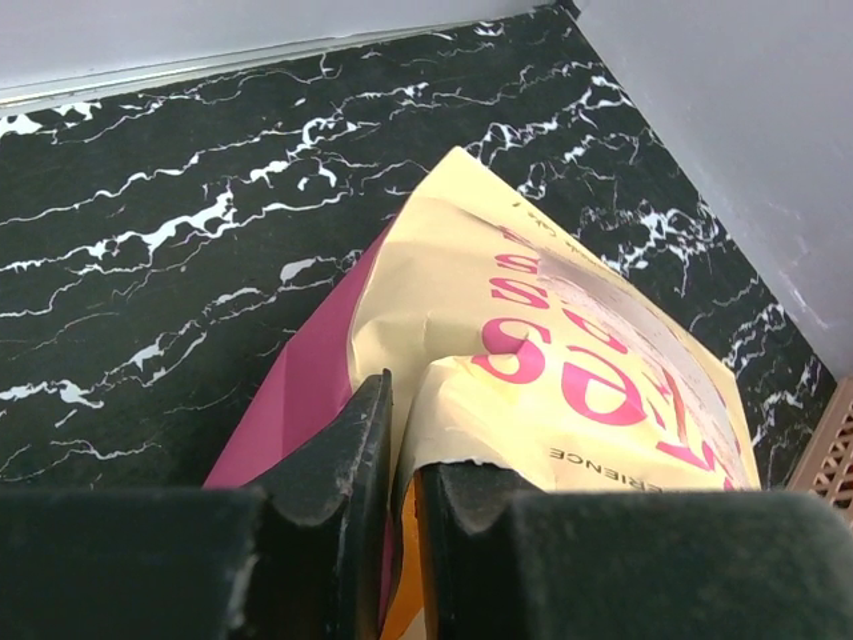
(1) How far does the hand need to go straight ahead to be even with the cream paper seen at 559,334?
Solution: Roughly 1.0 cm.
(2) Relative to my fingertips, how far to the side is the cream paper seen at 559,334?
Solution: Right 4.0 cm.
